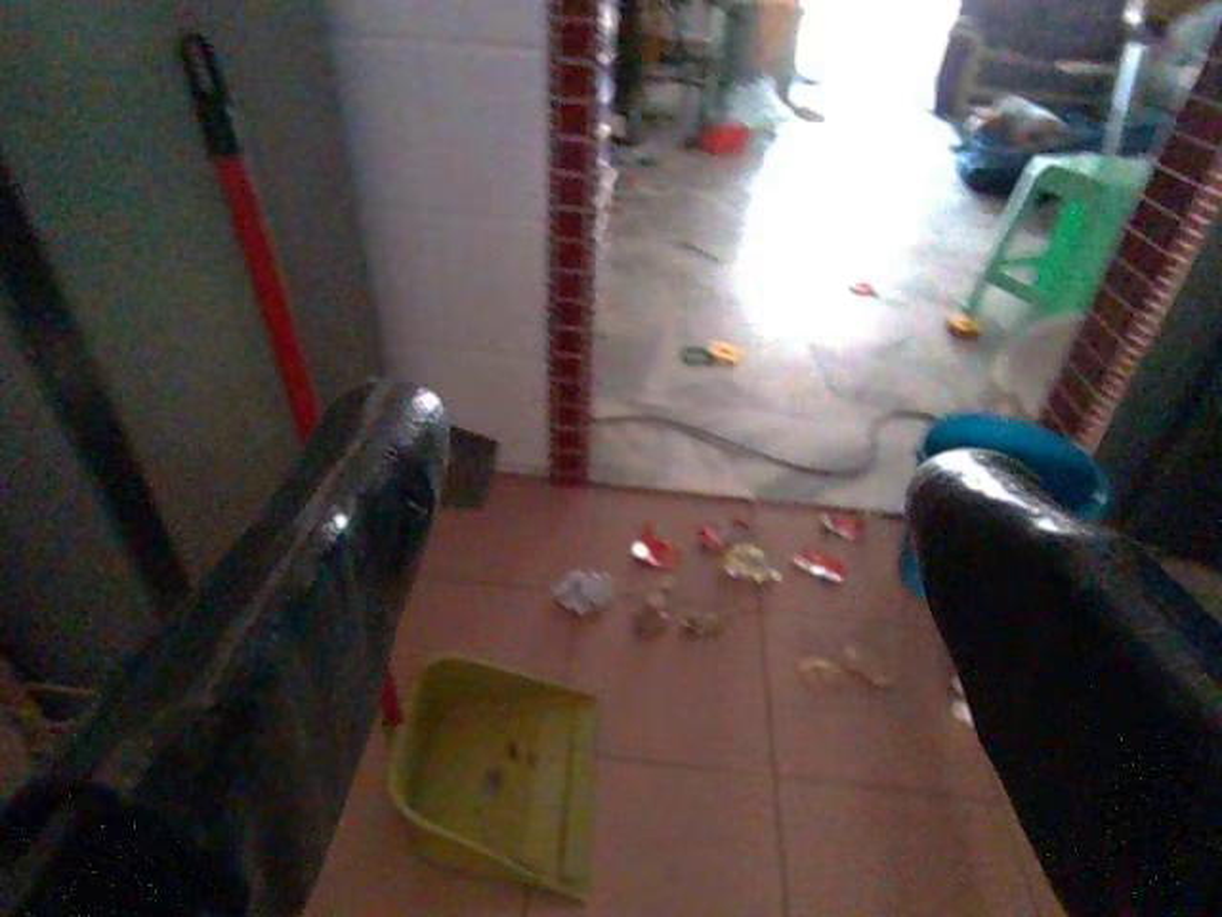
Q: Check whether the yellow-green plastic dustpan measures more than 60cm from side to side. Answer in JSON.
A: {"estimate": false}
